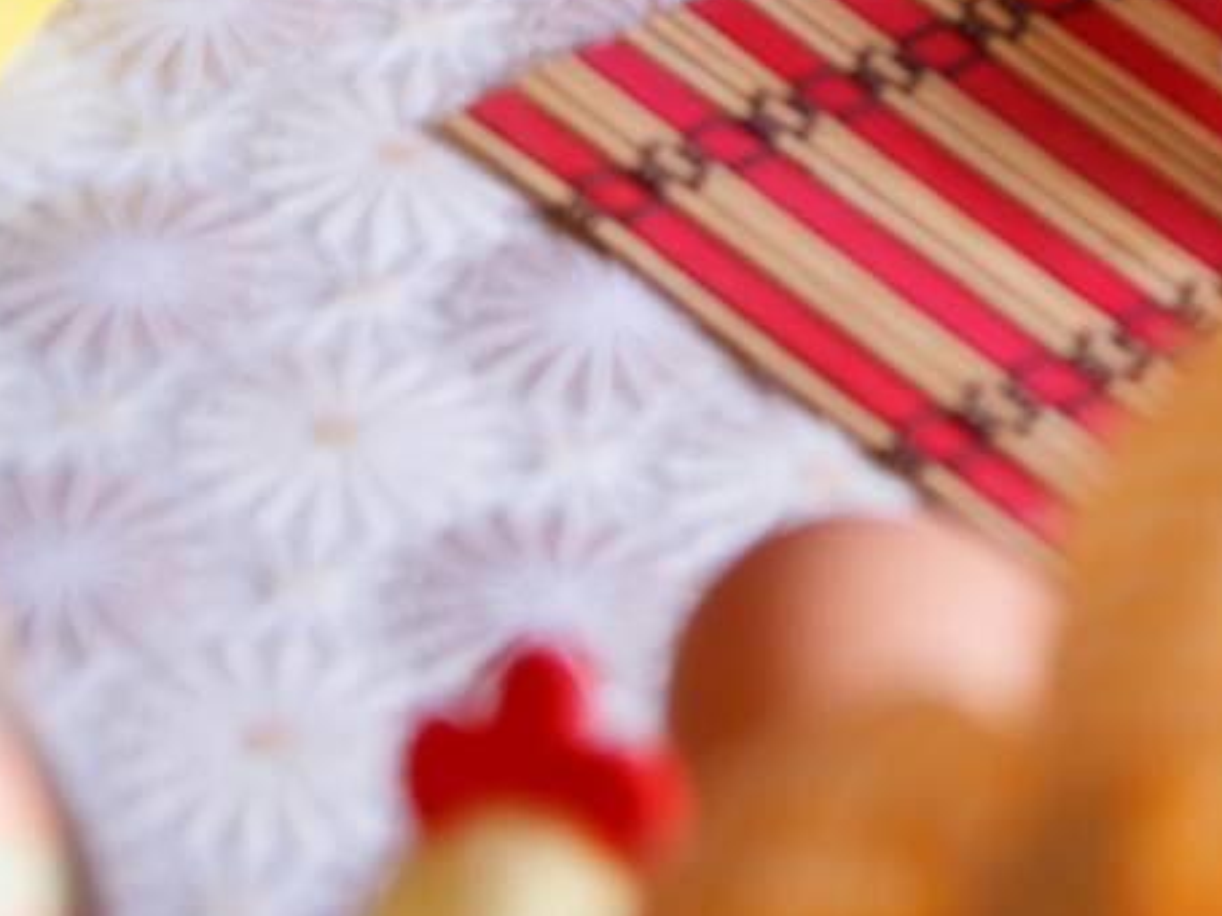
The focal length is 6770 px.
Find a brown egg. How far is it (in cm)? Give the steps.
Pixel: (858, 627)
Endpoints: (672, 662), (1054, 594)
Span in the image = sqrt((1054 - 672)^2 + (662 - 594)^2) = 388 px
Physical span ≈ 4.2 cm
Depth = focal length * physical span / span in the image = 6770 * 4.2 / 388 = 73.3 cm
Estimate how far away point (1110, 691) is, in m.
0.622
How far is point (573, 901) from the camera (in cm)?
62.9
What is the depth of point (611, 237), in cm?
87.3
